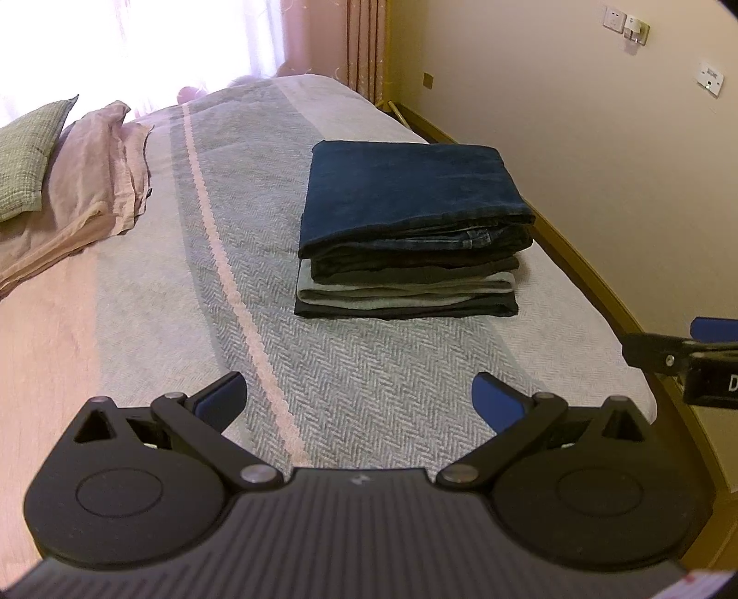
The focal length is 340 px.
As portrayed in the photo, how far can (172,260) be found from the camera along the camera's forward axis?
1.910 ft

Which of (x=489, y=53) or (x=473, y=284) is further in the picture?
(x=489, y=53)

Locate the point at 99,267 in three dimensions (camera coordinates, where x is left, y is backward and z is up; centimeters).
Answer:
(56.7, -56.2, 8.0)

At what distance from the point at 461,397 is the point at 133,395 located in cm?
48.0

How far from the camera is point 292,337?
48.3cm

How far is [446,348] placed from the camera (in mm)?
472

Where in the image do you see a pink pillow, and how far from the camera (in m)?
[92, 175], 0.554 m

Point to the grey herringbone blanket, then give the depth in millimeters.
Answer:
[360, 360], 459 millimeters

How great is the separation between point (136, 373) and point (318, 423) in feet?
1.00

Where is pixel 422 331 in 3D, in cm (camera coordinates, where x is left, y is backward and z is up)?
(-7.9, -48.5, -3.8)

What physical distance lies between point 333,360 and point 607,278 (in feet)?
4.28

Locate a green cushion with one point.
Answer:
[28, 152]

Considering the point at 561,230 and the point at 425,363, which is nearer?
the point at 425,363

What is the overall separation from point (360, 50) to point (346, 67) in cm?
14.3

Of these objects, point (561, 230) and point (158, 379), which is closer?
point (158, 379)

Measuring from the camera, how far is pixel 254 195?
2.202ft

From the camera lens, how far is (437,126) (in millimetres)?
1821

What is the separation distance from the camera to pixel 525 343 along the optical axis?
473mm

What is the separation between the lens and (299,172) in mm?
713

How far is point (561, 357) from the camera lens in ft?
1.50
